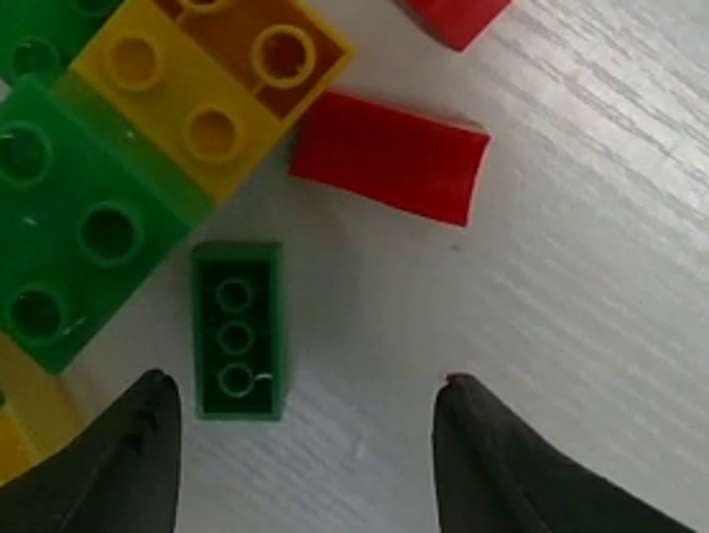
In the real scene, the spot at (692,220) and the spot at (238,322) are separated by 0.083 meters, point to point.
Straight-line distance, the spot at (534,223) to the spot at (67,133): 0.086 meters.
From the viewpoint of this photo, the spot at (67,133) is 0.135 meters away.
